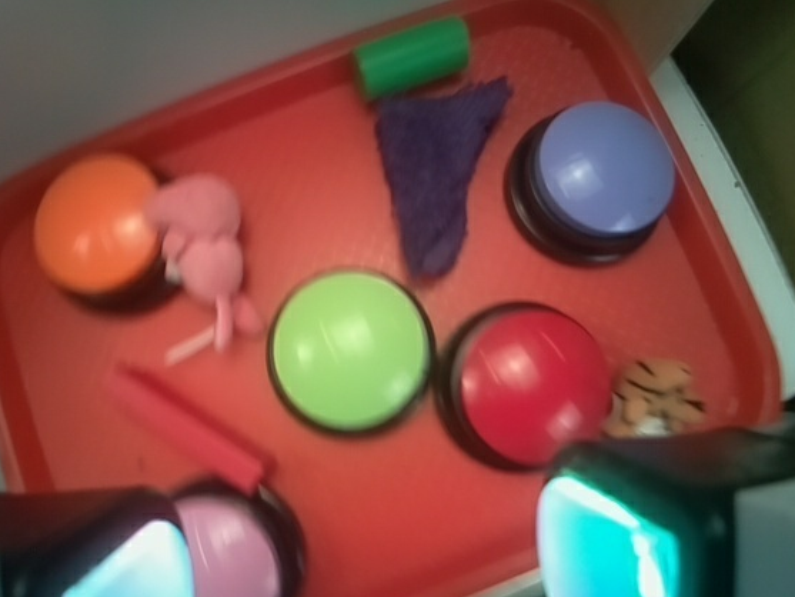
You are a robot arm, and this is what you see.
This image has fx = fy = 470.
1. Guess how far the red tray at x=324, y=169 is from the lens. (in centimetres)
27.0cm
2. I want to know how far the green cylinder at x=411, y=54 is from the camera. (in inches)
9.8in
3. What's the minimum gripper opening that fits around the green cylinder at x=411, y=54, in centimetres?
3.0cm
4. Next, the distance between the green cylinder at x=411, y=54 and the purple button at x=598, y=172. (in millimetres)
118mm
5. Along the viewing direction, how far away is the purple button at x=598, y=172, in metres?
0.229m
